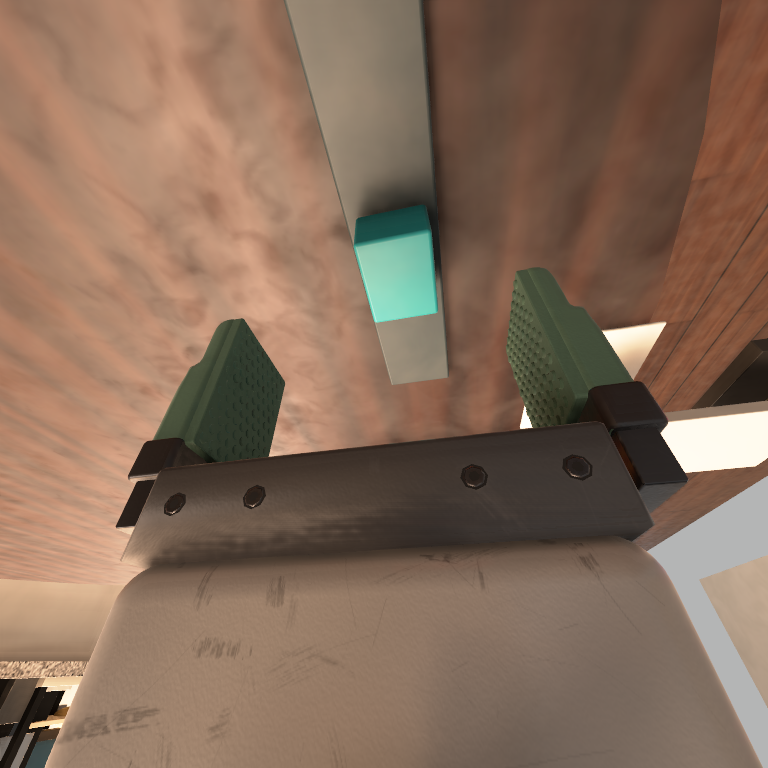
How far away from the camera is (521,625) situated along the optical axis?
0.152ft

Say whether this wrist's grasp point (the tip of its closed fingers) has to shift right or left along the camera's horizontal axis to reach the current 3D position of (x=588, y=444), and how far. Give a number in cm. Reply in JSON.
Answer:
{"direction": "right", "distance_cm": 3.8}

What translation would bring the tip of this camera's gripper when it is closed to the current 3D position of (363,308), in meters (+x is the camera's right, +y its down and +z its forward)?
(-0.014, -0.034, 0.107)

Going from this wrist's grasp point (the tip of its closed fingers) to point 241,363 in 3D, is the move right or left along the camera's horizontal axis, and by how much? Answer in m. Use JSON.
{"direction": "left", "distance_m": 0.049}

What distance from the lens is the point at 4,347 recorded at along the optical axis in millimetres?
261

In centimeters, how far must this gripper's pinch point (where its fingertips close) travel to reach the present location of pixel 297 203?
10.5

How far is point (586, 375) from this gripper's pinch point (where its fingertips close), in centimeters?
7.3

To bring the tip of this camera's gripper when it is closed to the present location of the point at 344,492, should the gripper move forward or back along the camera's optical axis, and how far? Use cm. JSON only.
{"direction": "back", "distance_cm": 6.6}

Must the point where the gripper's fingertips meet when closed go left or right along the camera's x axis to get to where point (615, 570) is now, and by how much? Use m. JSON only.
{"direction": "right", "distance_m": 0.034}

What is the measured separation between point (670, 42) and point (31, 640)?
9.444ft

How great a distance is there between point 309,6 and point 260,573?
0.182 m

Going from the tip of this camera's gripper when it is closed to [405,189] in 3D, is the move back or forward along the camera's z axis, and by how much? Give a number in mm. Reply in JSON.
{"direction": "forward", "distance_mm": 40}

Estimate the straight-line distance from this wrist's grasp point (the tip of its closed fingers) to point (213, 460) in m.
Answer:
0.071

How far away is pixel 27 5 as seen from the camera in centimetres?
12.7

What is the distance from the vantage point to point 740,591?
4.545 metres

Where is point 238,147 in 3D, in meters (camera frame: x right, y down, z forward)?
(-0.070, -0.114, 0.162)

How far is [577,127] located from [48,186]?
26.6 cm

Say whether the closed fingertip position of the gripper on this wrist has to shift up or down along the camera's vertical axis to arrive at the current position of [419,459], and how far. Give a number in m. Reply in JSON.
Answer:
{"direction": "down", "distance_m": 0.034}

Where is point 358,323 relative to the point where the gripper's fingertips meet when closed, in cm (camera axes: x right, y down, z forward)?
(-1.8, -2.6, 11.7)

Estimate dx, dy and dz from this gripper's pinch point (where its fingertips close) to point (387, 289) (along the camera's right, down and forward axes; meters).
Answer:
(0.003, -0.032, 0.051)
